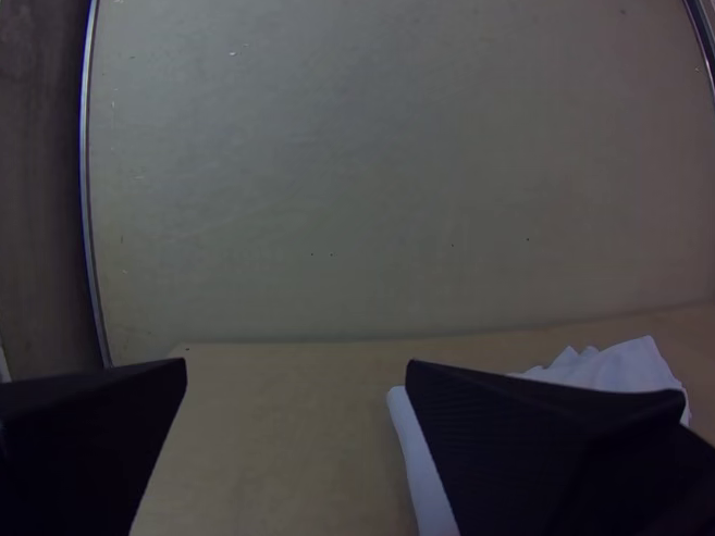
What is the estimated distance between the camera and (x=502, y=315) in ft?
1.983

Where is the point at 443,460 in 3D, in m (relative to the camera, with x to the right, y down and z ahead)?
(0.023, 0.048, 0.084)

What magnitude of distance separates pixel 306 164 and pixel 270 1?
0.290 meters

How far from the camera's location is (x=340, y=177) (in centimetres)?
54.9

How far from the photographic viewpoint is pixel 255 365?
1.488 feet

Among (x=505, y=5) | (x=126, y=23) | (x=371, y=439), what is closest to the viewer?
(x=371, y=439)

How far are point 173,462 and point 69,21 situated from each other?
0.708 m

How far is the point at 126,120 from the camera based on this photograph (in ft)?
1.588

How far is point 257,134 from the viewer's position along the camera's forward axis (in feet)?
1.719

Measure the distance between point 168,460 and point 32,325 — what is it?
1.205 ft

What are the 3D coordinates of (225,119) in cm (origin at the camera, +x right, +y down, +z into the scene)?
(-19.2, -22.8, 51.3)

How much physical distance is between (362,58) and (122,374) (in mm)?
577

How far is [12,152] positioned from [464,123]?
0.688 metres

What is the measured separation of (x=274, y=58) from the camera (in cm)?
50.5

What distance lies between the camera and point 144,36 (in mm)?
459

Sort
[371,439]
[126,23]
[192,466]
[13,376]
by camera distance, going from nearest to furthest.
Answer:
[192,466] → [371,439] → [13,376] → [126,23]

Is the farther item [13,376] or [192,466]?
[13,376]

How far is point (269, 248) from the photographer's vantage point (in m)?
0.557

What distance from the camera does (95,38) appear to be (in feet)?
1.449

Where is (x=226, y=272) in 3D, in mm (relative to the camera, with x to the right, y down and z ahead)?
(-200, 7, 556)

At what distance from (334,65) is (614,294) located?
65.5 cm

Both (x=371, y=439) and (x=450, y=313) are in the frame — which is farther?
(x=450, y=313)

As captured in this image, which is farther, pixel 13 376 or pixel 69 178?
pixel 69 178
